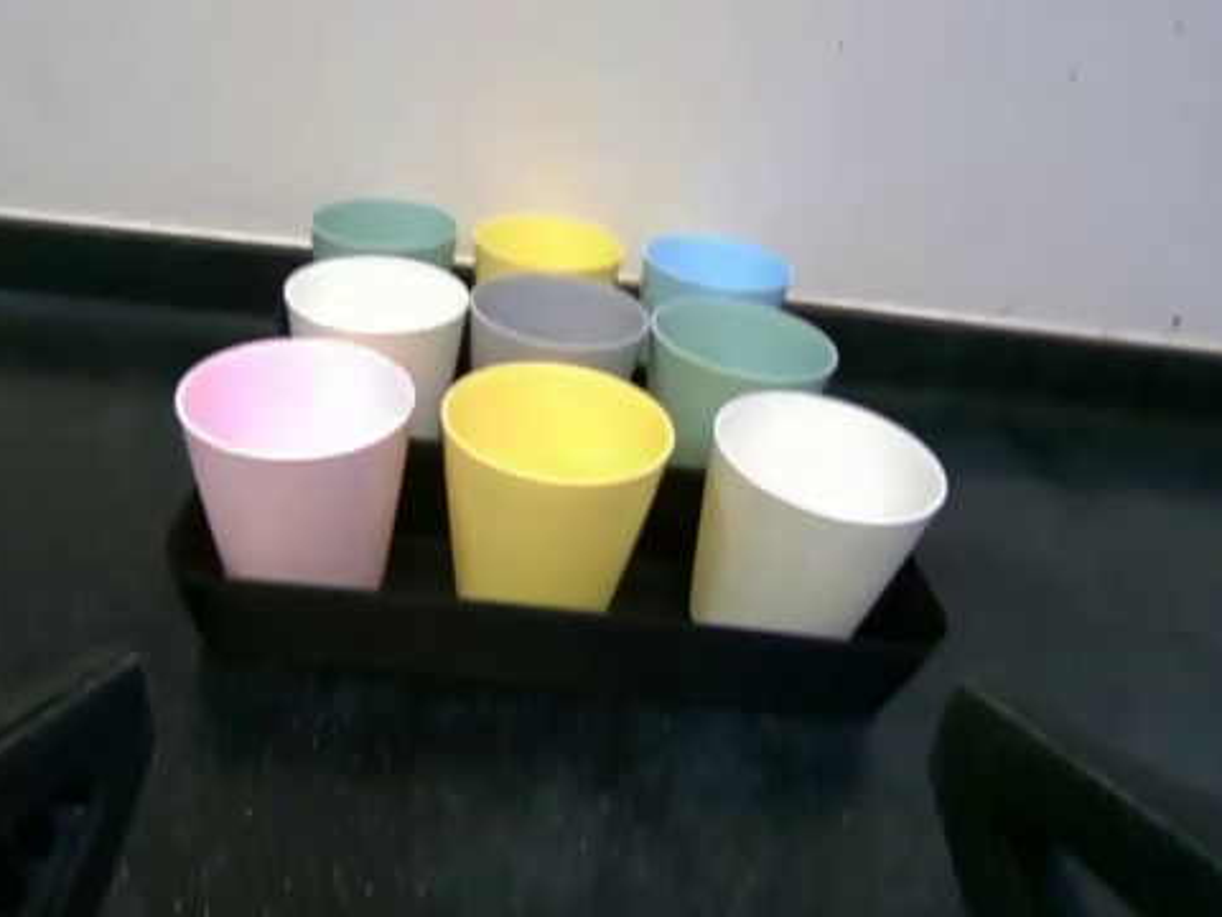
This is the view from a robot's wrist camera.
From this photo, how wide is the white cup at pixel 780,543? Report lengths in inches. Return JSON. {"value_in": 2.5}
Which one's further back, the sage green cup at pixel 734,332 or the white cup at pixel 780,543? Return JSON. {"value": "sage green cup"}
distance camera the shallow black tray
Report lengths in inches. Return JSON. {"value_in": 10.6}
